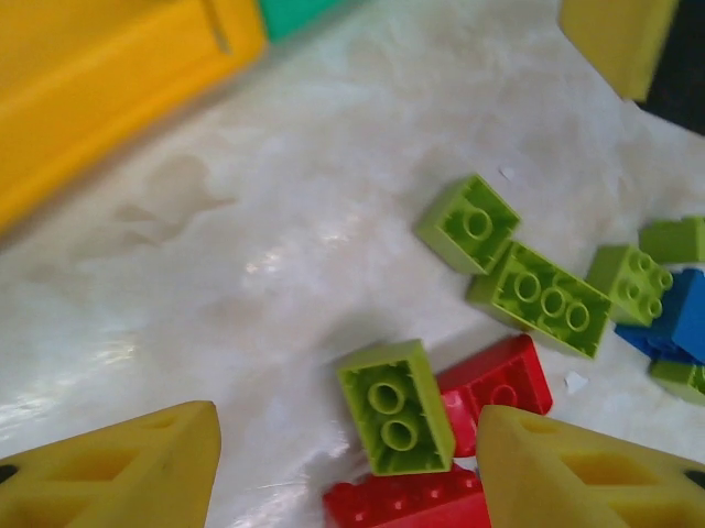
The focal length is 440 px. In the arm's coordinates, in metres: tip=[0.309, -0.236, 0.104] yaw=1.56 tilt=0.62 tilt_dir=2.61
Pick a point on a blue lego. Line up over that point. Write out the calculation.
Blue lego: pixel (674, 338)
Spot straight below the gripper: (274, 365)
Gap right in the picture ≈ 0.187 m
Gap up in the picture ≈ 0.010 m
Picture right, in the arm's axes = (cos(yaw), sin(yaw)) = (cos(1.56), sin(1.56)) = (0.011, 1.000)
Picture up, in the arm's axes = (-sin(yaw), cos(yaw)) = (-1.000, 0.011)
Move = gap right * picture right + gap up * picture up = 0.187 * (0.011, 1.000) + 0.010 * (-1.000, 0.011) = (-0.008, 0.187) m
Goal = tip + move = (0.309, -0.236) + (-0.008, 0.187) = (0.301, -0.049) m
Distance to move = sqrt((-0.008)^2 + 0.187^2) = 0.187 m
Already lined up (within 0.02 m)? 0.187 >= 0.02, so no
